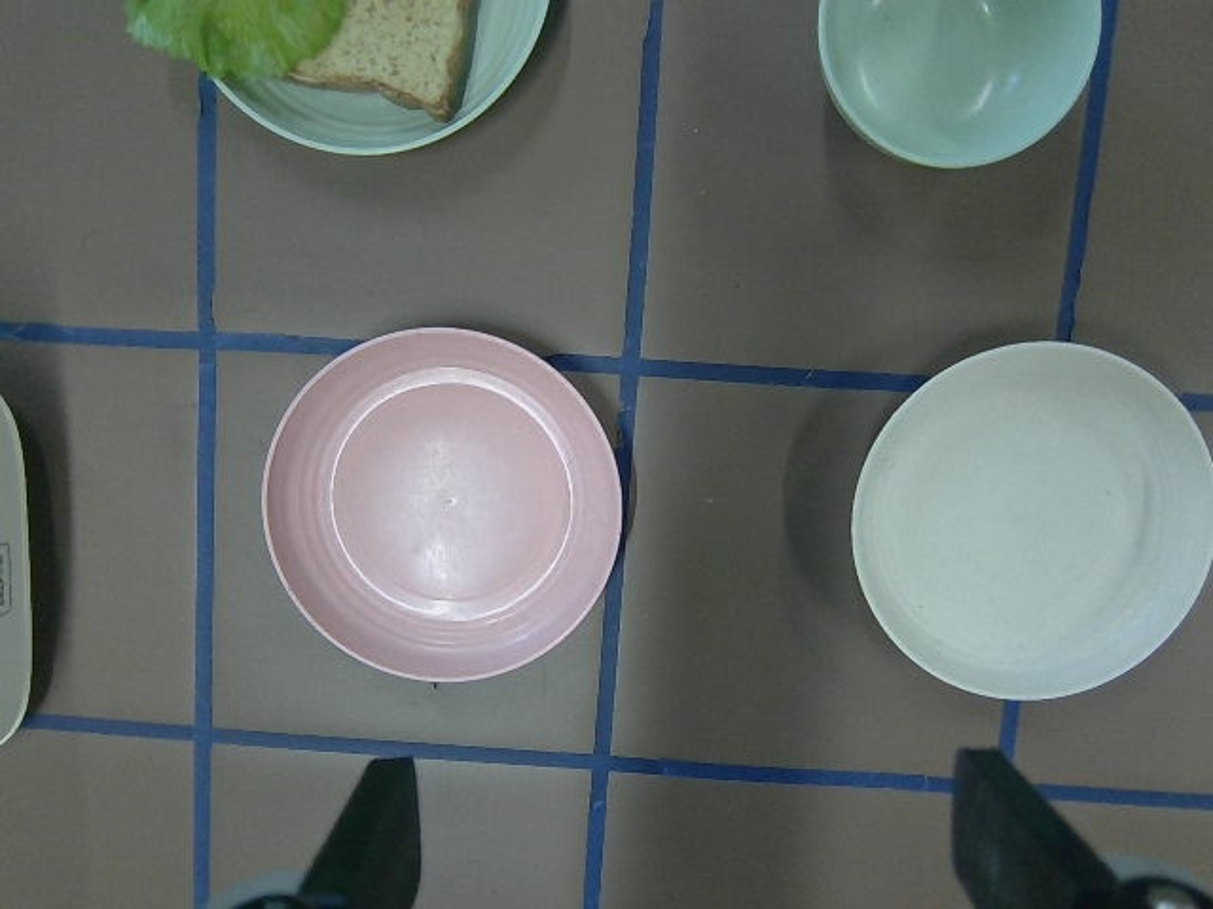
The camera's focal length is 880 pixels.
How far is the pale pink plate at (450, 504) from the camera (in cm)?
50.7
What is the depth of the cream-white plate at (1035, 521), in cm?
50.2
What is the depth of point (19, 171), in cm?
49.5
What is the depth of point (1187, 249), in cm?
49.0
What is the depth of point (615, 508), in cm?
49.9
